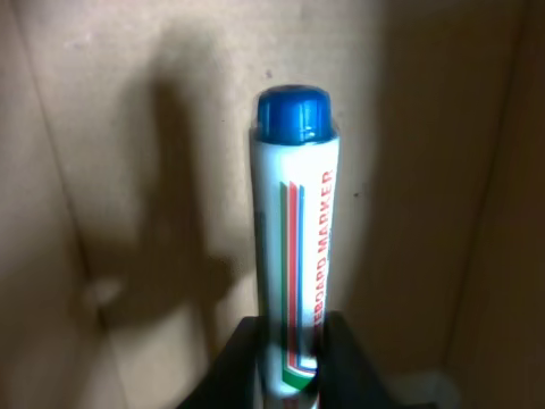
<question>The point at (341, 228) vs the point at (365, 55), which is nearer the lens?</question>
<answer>the point at (365, 55)</answer>
